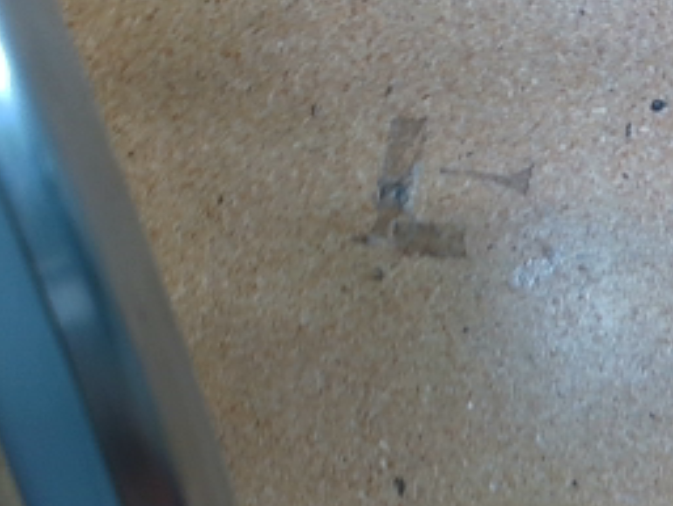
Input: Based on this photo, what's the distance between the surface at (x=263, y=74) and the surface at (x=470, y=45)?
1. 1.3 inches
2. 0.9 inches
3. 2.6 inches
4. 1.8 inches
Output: 3.
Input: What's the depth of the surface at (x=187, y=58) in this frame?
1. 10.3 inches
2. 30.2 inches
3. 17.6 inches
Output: 1.
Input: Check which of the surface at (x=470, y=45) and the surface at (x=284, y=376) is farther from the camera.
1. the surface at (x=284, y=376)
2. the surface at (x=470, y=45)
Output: 1.
